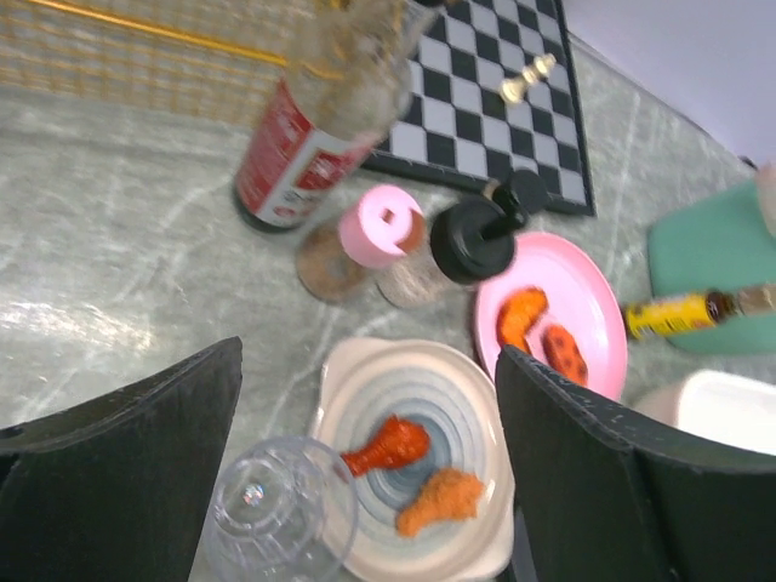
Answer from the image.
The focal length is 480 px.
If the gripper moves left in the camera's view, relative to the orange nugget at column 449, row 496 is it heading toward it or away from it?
Away from it.
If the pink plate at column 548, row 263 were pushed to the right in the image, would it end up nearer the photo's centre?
No.
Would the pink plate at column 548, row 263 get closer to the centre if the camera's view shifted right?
Yes.
